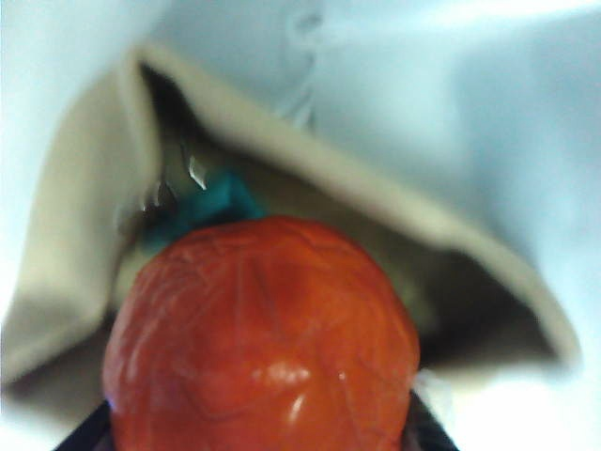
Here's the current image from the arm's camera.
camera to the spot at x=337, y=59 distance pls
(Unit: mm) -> 120
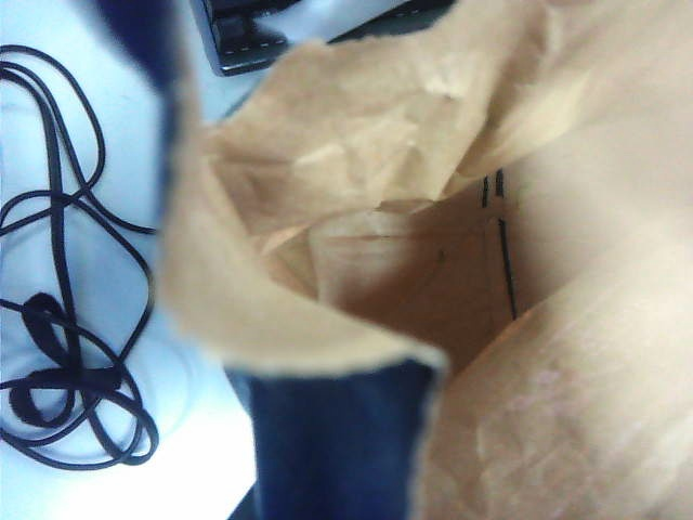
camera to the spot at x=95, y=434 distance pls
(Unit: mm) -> 303
